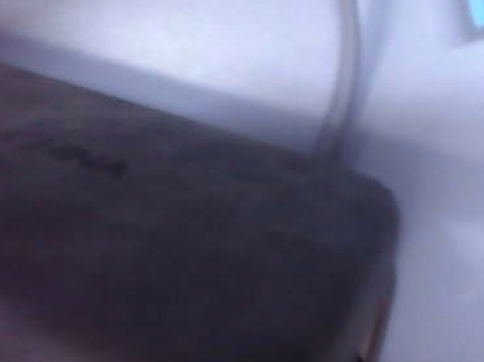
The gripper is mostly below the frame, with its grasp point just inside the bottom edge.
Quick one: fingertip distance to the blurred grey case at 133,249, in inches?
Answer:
1.4 inches
